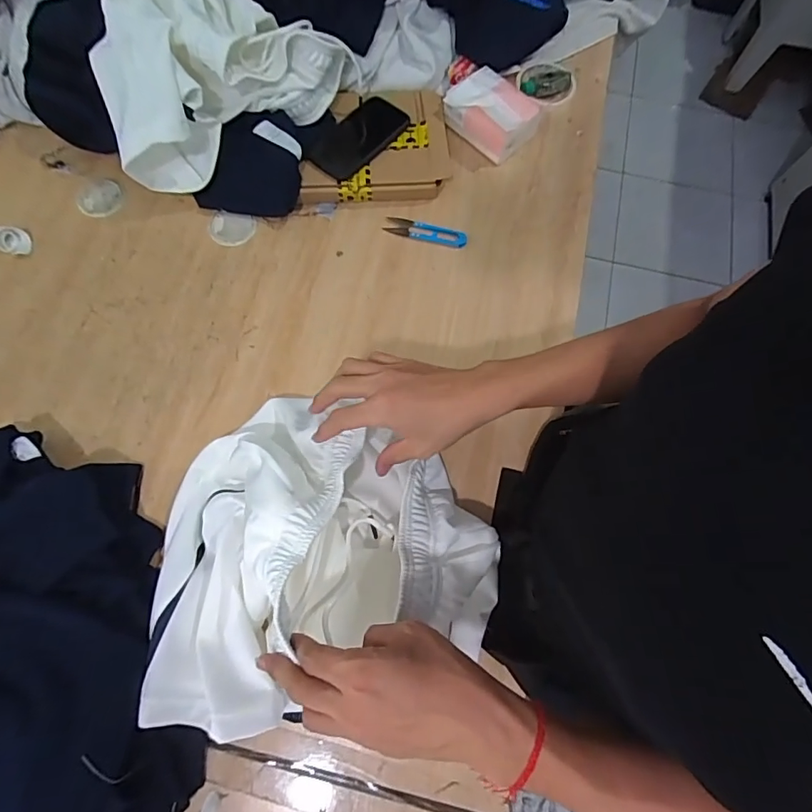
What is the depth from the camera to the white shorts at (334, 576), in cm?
47.5
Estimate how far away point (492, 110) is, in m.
0.67
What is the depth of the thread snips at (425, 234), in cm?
67.2
